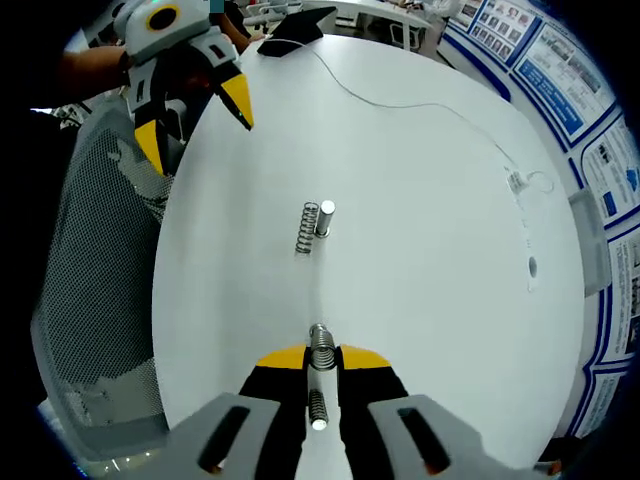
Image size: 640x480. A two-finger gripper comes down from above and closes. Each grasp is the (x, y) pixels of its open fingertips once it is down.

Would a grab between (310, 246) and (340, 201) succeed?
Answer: Yes

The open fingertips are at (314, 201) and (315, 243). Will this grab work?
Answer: Yes

